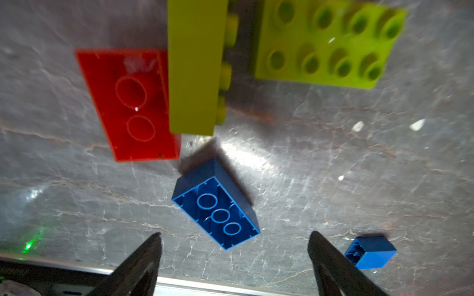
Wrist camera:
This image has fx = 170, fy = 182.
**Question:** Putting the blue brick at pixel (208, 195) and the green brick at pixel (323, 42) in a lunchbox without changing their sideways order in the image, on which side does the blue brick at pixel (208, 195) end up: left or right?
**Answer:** Left

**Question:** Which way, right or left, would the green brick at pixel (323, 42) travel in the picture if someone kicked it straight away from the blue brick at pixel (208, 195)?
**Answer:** Right

